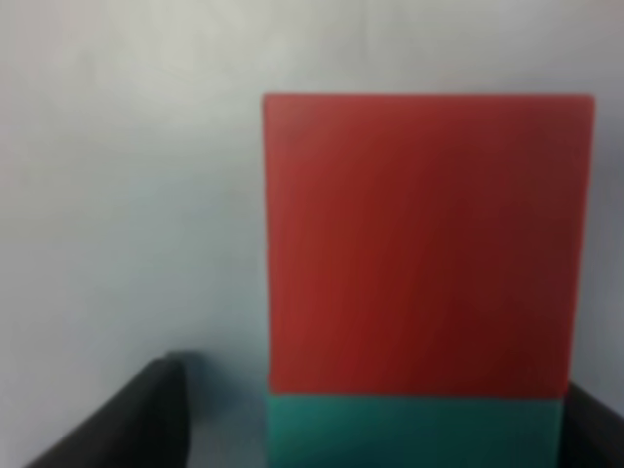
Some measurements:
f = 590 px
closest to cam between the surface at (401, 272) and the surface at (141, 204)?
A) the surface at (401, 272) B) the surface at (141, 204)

A

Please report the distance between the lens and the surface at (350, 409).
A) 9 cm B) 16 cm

A

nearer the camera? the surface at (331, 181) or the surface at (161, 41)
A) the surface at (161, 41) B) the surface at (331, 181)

B

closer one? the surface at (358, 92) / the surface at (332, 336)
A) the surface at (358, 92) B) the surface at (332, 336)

B

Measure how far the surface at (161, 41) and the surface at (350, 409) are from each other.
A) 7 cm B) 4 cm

A

